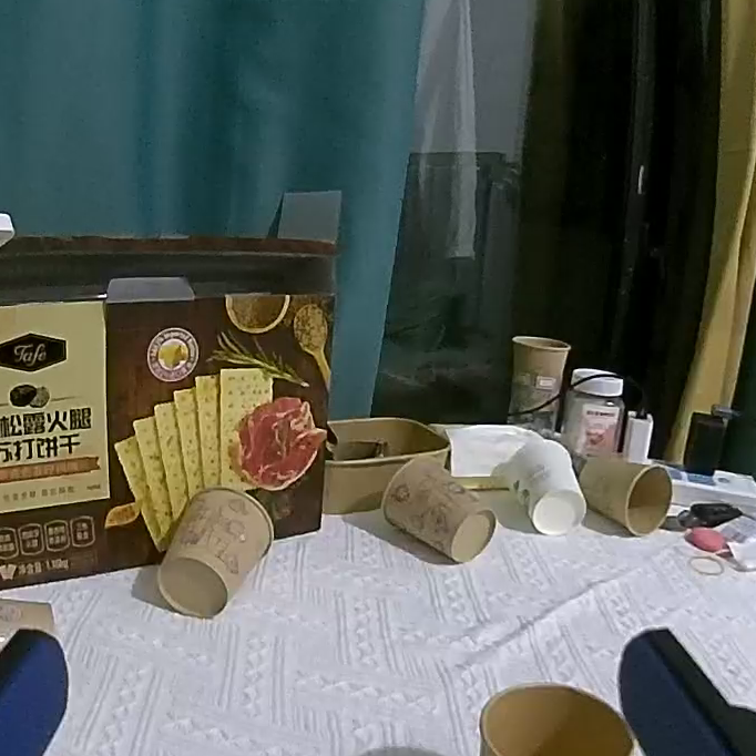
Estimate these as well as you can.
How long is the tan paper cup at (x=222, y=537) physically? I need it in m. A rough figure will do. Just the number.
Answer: 0.10
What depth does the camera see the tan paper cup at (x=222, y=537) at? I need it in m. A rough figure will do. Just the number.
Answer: 0.48
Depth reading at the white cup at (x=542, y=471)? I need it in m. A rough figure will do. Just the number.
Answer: 0.66
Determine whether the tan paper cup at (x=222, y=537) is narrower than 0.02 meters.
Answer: nope
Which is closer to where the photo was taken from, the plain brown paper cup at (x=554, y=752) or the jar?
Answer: plain brown paper cup
